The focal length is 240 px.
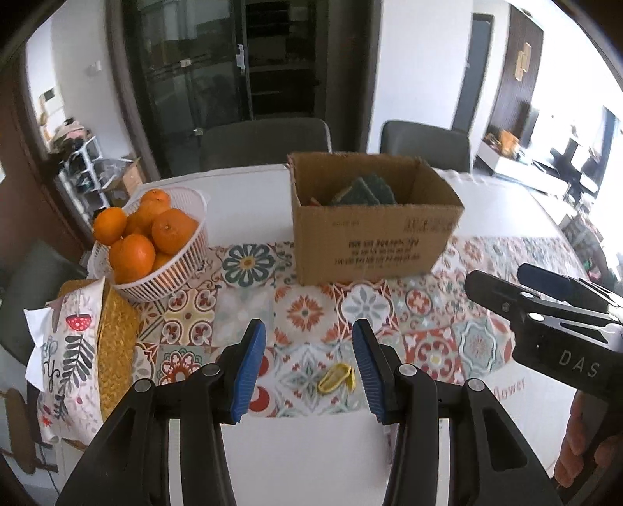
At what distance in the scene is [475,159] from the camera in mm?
2185

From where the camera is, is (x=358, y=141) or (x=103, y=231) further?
(x=358, y=141)

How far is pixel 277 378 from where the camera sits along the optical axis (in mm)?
292

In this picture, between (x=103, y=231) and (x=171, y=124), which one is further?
(x=171, y=124)

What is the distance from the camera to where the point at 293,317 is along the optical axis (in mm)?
348

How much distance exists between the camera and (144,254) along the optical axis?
0.29 metres

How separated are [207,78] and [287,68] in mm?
1857

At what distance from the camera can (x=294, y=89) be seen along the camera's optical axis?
2.50 m

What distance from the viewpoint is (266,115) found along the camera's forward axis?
2730 mm

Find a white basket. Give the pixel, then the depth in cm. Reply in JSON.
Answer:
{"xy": [183, 269], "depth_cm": 35.4}

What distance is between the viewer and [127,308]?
302 millimetres

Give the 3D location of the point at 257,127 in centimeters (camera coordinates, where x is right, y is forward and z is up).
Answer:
(-14.1, 56.8, 37.4)

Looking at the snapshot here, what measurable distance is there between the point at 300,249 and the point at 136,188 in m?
1.66

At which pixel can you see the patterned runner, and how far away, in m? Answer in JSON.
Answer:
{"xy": [304, 311], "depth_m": 0.355}

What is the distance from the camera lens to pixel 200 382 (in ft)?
0.23

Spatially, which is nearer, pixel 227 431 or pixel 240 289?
pixel 227 431

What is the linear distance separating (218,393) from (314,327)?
273mm

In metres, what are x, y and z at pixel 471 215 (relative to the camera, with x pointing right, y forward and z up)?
(0.422, 0.507, 0.127)

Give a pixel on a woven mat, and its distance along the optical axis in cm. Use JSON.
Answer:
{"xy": [117, 343], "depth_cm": 25.5}

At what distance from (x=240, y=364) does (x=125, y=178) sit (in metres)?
1.74

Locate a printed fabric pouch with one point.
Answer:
(66, 350)
